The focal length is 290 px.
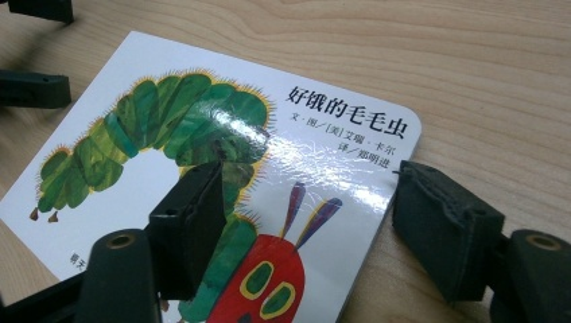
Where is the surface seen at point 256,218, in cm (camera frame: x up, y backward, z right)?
(-2.2, -11.3, -1.1)

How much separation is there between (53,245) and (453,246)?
0.172 m

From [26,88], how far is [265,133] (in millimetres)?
161

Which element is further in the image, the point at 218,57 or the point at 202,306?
the point at 218,57

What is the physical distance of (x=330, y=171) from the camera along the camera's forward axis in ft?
0.364

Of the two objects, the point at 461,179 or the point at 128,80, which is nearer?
the point at 461,179

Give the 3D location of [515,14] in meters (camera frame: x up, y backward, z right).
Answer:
(0.063, -0.124, 0.098)

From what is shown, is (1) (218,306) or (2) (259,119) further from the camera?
(2) (259,119)

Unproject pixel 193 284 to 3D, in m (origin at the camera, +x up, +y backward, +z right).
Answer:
(-0.029, -0.069, -0.022)

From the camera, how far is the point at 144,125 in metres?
0.152

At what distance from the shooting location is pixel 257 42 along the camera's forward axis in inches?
6.51

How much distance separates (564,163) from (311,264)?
9.2 cm

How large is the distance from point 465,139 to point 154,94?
0.150 metres

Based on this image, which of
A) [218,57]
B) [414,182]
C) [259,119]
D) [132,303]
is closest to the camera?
[132,303]

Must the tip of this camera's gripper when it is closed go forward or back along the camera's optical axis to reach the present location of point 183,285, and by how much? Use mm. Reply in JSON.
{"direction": "back", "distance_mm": 43}

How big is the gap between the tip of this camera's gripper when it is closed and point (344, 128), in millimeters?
24

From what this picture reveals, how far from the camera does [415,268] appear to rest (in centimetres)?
10.0

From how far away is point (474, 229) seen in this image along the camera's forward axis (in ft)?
0.200

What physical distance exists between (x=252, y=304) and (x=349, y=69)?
109 mm

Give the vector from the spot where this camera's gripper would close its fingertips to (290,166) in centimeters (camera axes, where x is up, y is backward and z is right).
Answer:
(0.5, -0.5, -0.7)

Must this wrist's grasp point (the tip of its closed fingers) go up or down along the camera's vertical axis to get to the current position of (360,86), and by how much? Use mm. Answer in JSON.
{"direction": "up", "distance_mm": 41}

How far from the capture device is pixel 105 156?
0.153m

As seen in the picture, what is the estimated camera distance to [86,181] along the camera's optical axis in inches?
5.95

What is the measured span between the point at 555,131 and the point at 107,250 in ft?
0.467

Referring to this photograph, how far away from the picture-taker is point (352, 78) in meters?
0.137

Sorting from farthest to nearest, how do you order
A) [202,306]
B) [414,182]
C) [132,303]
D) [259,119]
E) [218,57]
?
1. [218,57]
2. [259,119]
3. [202,306]
4. [414,182]
5. [132,303]

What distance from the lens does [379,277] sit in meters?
0.102
